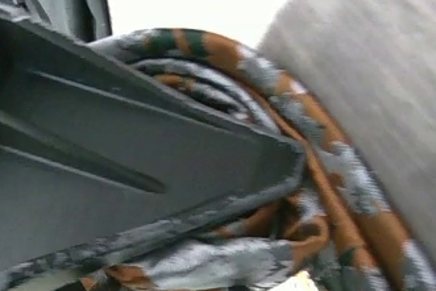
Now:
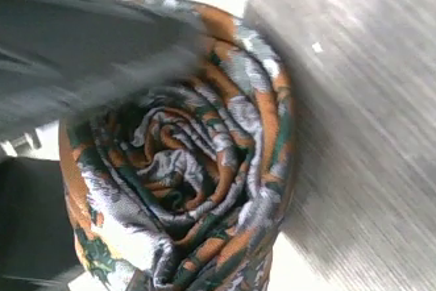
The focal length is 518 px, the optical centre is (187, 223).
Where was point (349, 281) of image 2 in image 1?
out of view
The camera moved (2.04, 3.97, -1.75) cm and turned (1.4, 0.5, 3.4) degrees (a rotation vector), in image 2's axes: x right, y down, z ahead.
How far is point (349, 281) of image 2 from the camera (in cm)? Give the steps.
Match in image 1: out of view, so can't triangulate
Depth: about 15.3 cm
